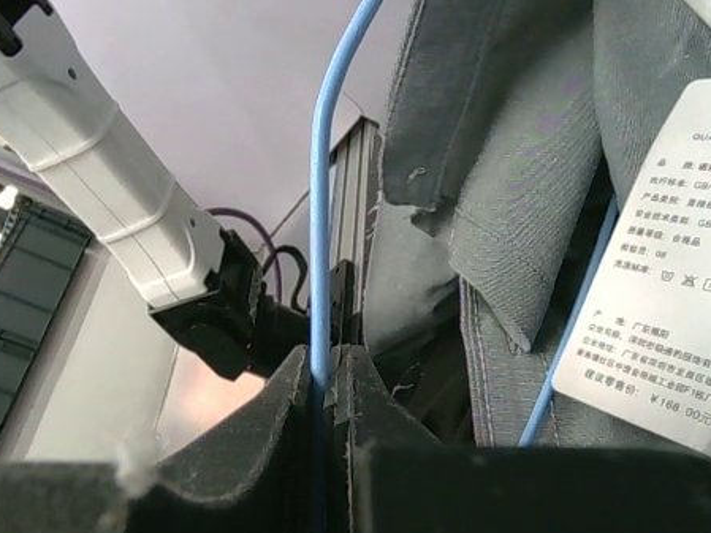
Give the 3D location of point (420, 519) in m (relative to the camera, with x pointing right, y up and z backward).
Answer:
(0.004, -0.014, -0.035)

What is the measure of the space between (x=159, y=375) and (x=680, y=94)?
2652mm

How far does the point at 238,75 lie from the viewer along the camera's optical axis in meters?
0.677

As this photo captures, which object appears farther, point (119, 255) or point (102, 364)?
point (102, 364)

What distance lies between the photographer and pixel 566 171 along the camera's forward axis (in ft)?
0.617

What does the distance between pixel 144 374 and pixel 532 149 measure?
2.594m

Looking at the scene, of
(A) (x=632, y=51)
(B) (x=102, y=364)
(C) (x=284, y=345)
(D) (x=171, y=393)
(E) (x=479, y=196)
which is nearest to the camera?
(A) (x=632, y=51)

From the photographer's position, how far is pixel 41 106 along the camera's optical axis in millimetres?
337

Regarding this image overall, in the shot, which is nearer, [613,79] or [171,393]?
[613,79]

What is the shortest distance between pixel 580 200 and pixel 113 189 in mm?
287

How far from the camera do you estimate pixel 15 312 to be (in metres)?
2.386

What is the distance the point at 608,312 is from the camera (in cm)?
15.9

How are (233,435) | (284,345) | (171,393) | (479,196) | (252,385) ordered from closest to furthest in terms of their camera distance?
(233,435) < (479,196) < (284,345) < (252,385) < (171,393)

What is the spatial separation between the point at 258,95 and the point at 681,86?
1.892 ft

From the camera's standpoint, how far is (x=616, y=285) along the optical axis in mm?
160

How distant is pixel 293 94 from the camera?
69.0 cm

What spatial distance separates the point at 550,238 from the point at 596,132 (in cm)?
3.5

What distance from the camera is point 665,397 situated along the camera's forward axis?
0.460ft

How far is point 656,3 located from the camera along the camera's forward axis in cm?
17.8

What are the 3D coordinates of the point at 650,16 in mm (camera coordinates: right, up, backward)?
(85, 72, -179)

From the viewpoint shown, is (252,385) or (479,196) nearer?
(479,196)

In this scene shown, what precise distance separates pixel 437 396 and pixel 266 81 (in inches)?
18.83

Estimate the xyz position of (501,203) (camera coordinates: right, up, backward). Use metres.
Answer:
(0.046, 0.020, -0.199)
